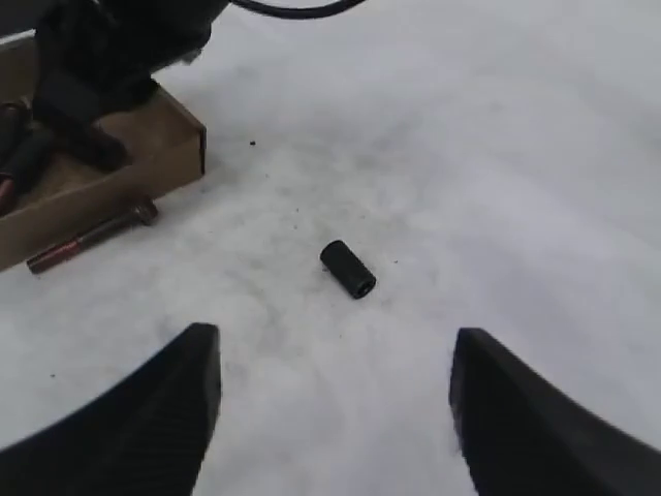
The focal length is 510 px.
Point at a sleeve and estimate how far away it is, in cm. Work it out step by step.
Pixel: (348, 269)
Edges: (325, 246), (369, 293)
Apparent size = √((369 - 325)² + (293 - 246)²) = 64 px
Physical size ≈ 3.9 cm
Distance from the camera = focal length × physical size / apparent size = 510 × 3.9 / 64 = 31.1 cm
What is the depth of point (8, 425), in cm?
23.1
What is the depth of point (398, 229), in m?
0.343
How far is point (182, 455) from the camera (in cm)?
9.4
